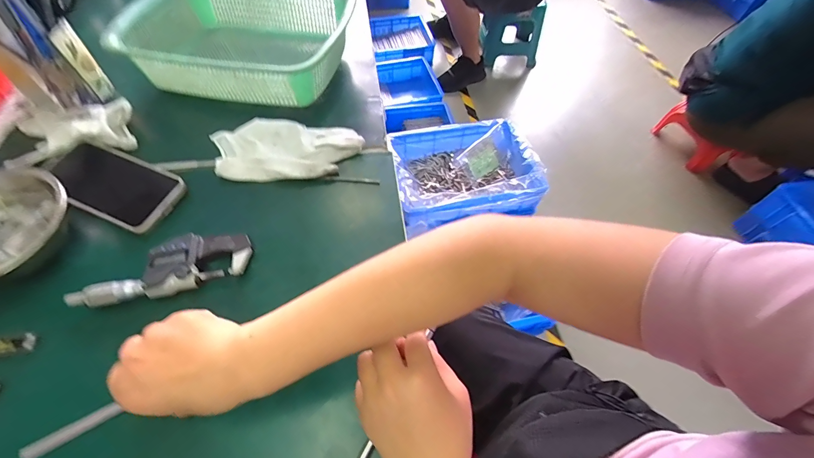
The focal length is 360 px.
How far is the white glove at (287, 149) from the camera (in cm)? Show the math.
Edges: (211, 140), (364, 140)
Physical size ≈ 18.7 cm
Size in pixels = 364 − 211 = 153 px
Depth = focal length × physical size ÷ size in pixels = 360 × 18.7 ÷ 153 = 44.0 cm
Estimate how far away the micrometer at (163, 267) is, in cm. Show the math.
Edges: (64, 299), (251, 243)
Physical size ≈ 19.1 cm
Size in pixels = √((251 − 64)² + (299 − 243)²) = 195 px
Depth = focal length × physical size ÷ size in pixels = 360 × 19.1 ÷ 195 = 35.3 cm
